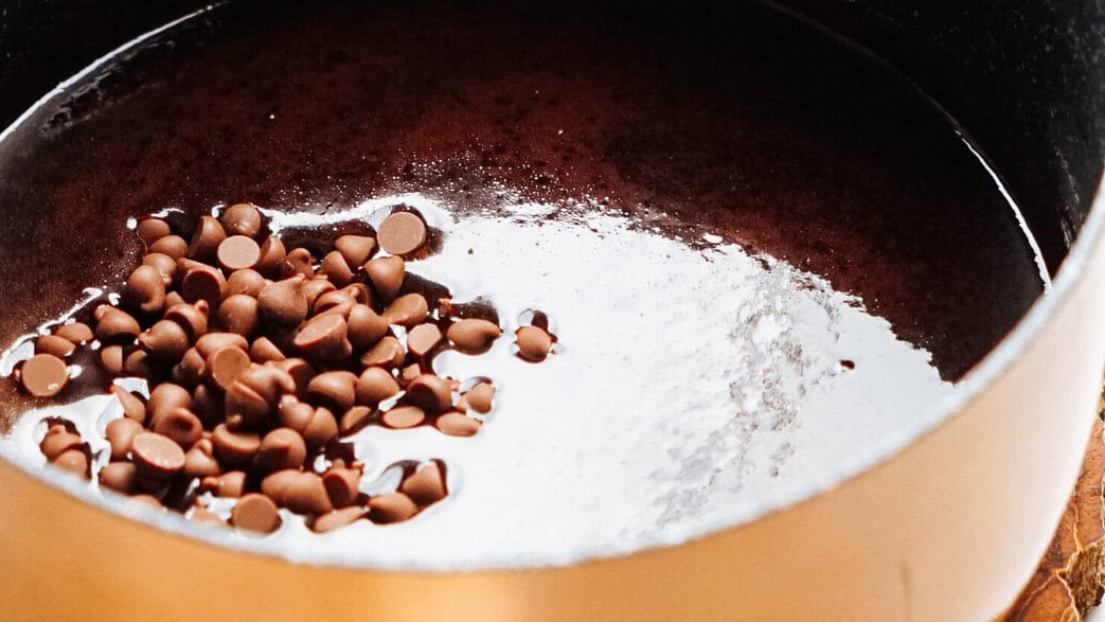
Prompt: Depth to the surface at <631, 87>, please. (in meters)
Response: roughly 0.57 meters

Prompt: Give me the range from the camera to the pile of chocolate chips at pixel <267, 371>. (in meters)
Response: roughly 0.49 meters

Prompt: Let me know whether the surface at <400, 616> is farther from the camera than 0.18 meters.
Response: yes

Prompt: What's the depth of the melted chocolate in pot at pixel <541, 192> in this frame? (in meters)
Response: roughly 0.54 meters

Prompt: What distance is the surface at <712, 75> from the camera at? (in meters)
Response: roughly 0.57 meters

